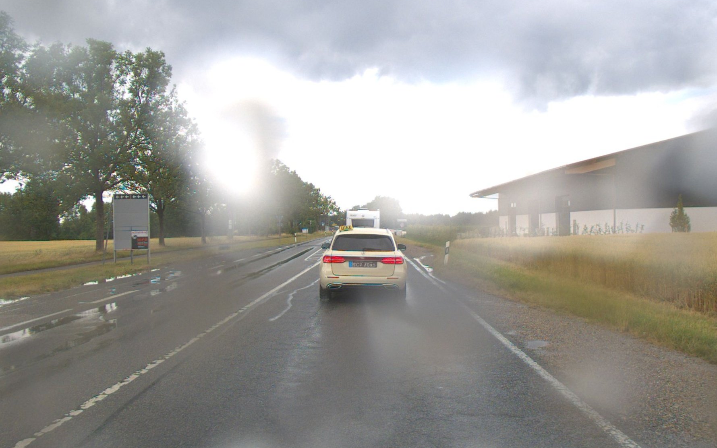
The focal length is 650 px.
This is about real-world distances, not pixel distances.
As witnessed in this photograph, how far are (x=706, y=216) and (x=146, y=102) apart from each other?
51466 mm

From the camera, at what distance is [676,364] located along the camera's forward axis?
777 centimetres

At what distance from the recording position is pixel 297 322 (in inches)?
413

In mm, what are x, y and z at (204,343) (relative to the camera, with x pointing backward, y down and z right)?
(-8639, 1513, -2033)

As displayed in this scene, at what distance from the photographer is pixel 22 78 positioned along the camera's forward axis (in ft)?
93.6

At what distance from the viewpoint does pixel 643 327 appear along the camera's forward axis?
1004cm

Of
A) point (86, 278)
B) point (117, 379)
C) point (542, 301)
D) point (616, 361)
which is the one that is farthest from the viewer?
point (86, 278)

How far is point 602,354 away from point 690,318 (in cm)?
395

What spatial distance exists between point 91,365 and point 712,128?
6548cm

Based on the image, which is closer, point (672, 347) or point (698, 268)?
point (672, 347)

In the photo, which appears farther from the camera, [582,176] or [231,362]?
[582,176]

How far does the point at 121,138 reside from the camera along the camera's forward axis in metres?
39.7

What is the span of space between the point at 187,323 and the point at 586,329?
6432 millimetres

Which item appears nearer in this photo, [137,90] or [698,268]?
[698,268]

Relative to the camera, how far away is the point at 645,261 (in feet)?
55.4

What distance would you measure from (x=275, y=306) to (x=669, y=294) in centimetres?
929

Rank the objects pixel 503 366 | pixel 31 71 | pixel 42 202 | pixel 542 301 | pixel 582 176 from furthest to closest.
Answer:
pixel 582 176, pixel 42 202, pixel 31 71, pixel 542 301, pixel 503 366

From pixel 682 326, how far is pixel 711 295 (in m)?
4.66

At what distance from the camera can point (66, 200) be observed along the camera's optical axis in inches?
1517

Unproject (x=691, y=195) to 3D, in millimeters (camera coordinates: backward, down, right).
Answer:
(-61849, -2613, 32056)

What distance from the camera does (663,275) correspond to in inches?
615

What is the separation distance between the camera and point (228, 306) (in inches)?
497

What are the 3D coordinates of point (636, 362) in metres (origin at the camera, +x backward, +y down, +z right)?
(-7.79, 1.60, 3.36)
